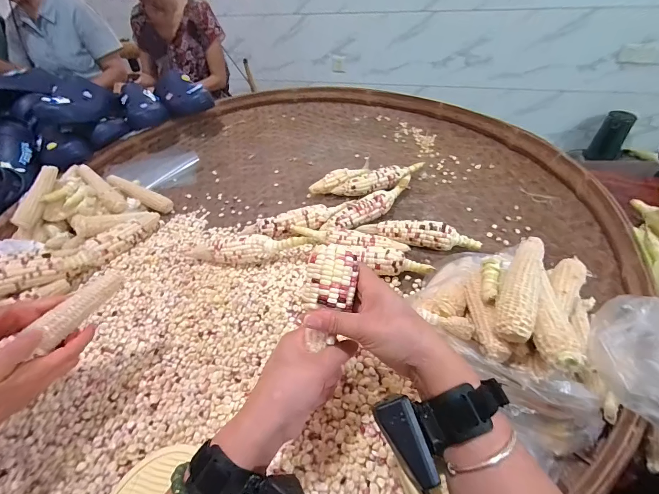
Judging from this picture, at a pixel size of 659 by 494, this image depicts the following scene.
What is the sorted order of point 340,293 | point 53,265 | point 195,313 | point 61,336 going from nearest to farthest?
1. point 340,293
2. point 61,336
3. point 195,313
4. point 53,265

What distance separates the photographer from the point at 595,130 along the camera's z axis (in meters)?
2.011

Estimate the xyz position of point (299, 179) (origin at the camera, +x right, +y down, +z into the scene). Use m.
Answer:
(-0.077, -0.174, 0.838)

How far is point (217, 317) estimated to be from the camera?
0.526 m

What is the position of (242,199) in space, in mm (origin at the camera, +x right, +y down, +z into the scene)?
(-214, -118, 801)

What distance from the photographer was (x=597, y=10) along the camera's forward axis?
1730 mm

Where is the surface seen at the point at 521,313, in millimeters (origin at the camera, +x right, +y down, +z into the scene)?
(197, 68, 333)

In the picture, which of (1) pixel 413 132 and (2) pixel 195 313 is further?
(1) pixel 413 132

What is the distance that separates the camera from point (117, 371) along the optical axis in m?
0.473

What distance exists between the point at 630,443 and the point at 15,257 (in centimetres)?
93.0

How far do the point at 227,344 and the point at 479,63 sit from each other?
7.708ft

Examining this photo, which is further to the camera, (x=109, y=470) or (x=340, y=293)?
(x=109, y=470)

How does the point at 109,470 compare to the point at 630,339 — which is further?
the point at 109,470

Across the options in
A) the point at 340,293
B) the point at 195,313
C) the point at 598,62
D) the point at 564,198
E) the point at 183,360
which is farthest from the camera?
the point at 598,62

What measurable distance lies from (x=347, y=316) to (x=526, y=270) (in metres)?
0.220

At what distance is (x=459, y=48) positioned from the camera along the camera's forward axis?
2039mm

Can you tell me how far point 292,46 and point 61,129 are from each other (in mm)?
1912

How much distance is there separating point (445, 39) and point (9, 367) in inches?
96.08

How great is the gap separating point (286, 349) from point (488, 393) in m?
0.181

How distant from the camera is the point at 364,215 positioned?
0.661 metres

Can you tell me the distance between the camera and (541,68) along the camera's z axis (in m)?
2.018

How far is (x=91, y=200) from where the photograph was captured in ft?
2.333

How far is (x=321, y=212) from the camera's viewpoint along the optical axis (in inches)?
26.02
